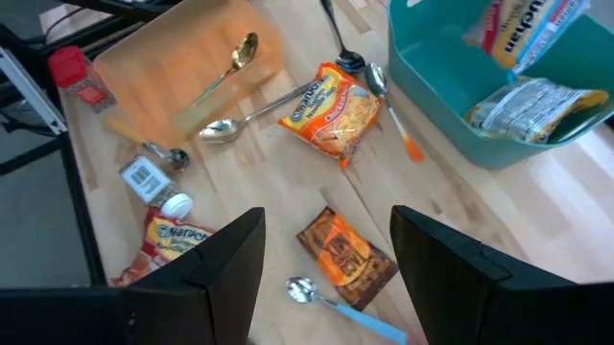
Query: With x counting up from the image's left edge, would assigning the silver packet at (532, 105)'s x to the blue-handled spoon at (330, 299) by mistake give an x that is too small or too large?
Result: too large
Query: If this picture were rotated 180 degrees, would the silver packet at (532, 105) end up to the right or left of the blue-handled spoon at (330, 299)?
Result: left
